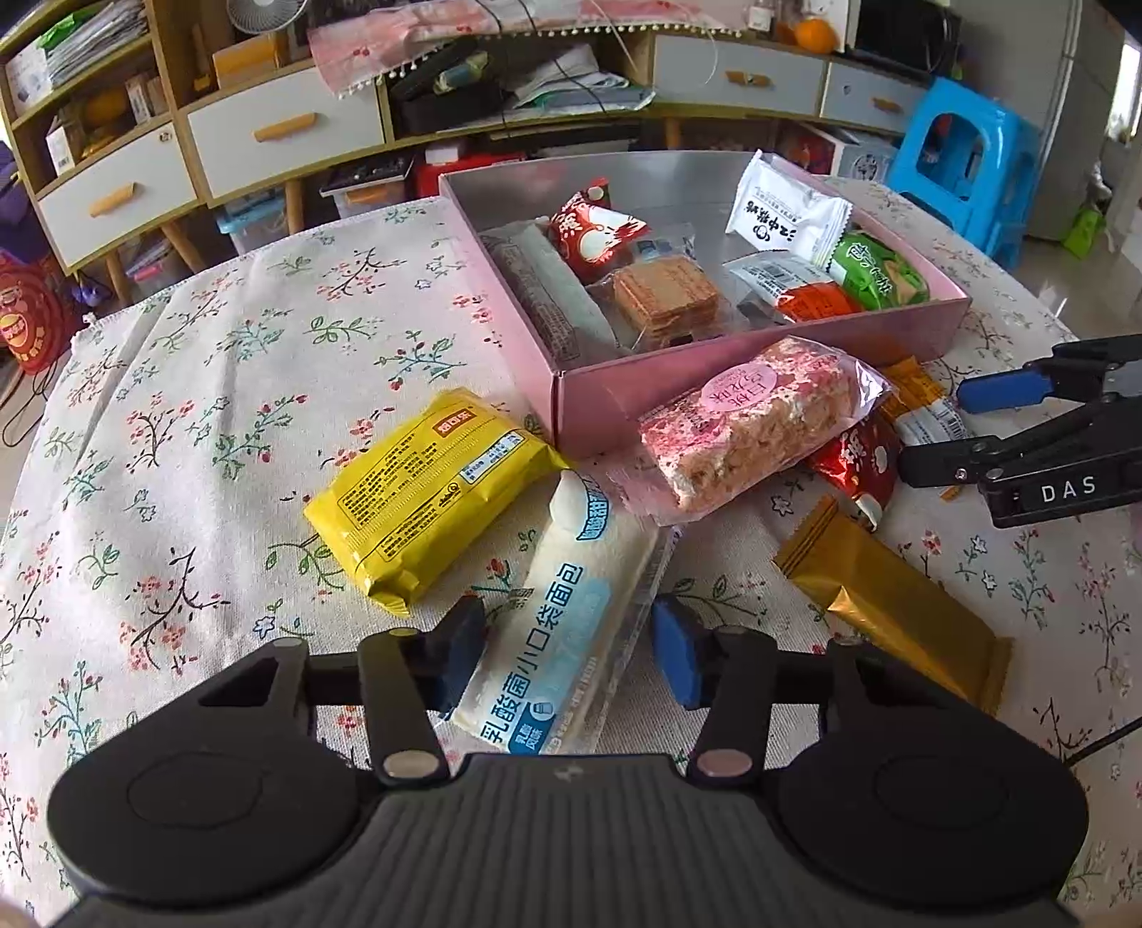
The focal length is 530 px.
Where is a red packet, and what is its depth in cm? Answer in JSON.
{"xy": [858, 462], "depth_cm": 14.0}
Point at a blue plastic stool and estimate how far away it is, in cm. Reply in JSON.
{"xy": [977, 191], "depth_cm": 66.2}
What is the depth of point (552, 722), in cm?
10.6
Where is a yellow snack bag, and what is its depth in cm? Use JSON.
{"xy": [418, 497], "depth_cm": 12.8}
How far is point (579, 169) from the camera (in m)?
0.230
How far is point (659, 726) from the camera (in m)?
0.112
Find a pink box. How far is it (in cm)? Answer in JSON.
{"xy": [580, 407], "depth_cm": 13.8}
